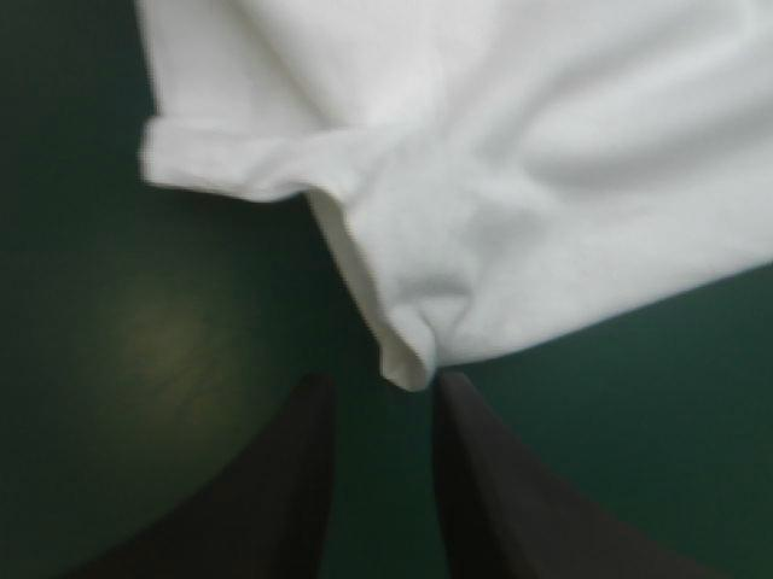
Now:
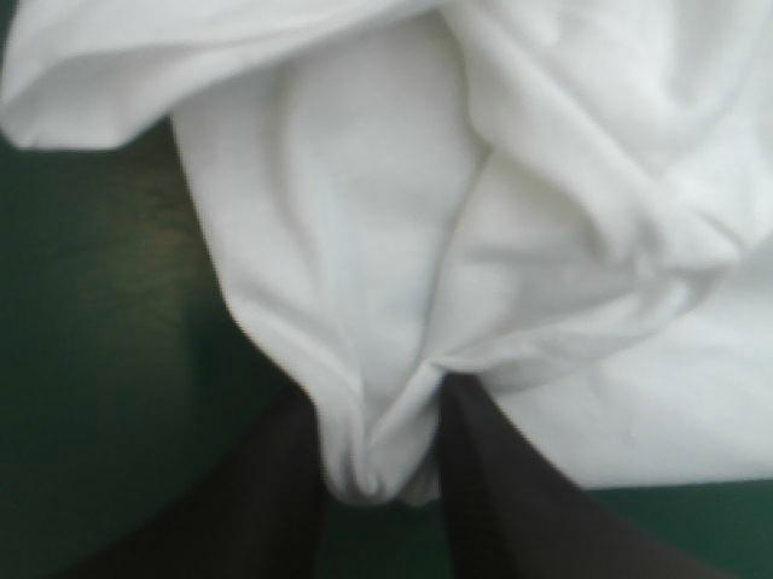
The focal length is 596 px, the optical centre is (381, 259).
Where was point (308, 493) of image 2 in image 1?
on the gripper
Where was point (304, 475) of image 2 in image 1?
on the gripper
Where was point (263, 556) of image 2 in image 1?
on the gripper
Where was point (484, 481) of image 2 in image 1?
on the gripper
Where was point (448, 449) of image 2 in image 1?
on the gripper
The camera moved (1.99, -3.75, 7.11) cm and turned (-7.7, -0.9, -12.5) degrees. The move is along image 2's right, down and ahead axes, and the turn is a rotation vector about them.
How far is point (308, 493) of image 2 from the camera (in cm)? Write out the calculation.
In image 1: it moves with the camera, so can't triangulate
Estimated depth: about 9.6 cm
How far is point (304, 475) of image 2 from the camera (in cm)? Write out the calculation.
In image 1: it moves with the camera, so can't triangulate
Estimated depth: about 9.2 cm
